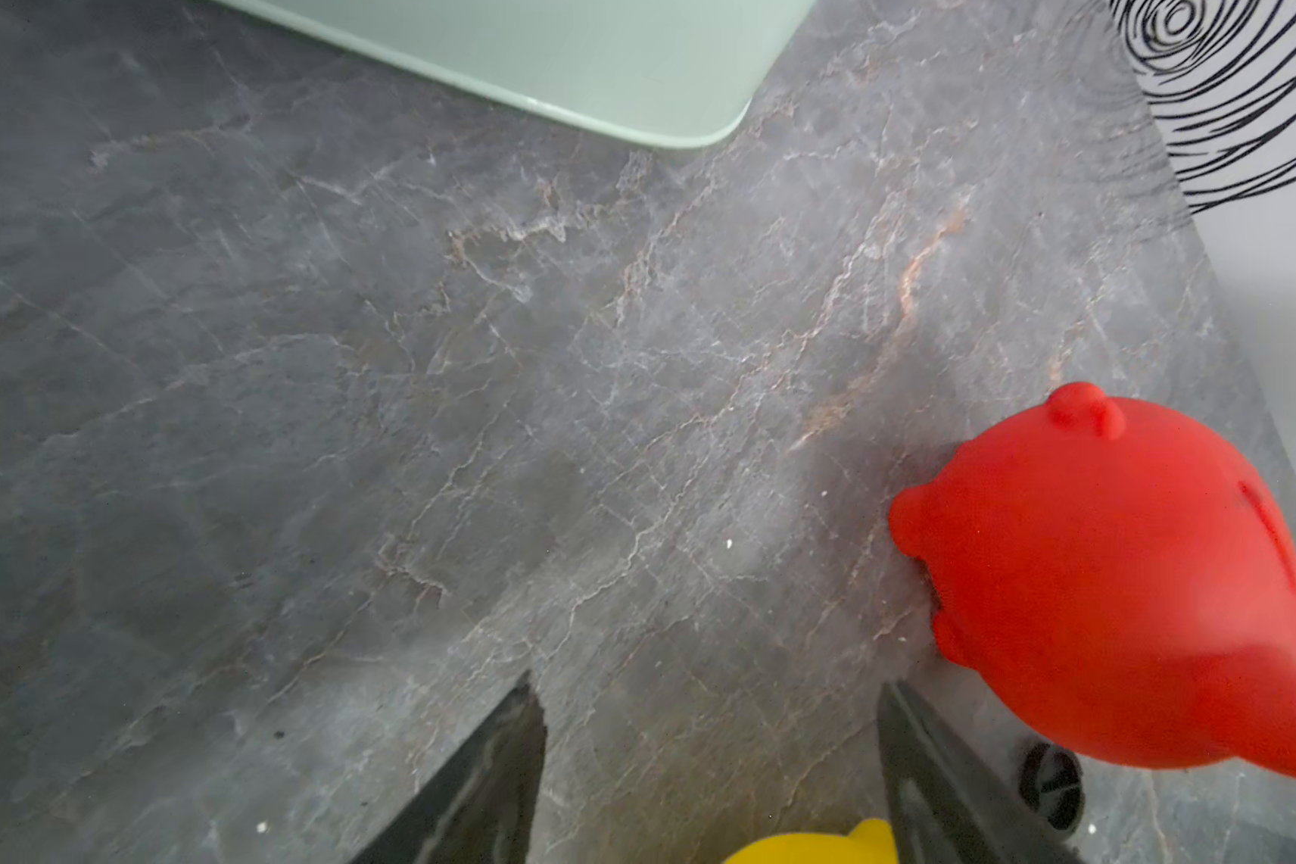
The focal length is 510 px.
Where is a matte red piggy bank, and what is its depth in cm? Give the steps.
Position in the image: (1140, 616)
Opposite edges: (1049, 738), (1261, 478)
Size in the image = sqrt((1261 - 1049)^2 + (738 - 478)^2) = 335 px
True size ≈ 10.0 cm
Distance from the camera = focal length * true size / size in the image = 510 * 10.0 / 335 = 15.2 cm
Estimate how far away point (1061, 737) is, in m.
0.173
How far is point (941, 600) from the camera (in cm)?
20.1
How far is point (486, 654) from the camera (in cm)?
14.4
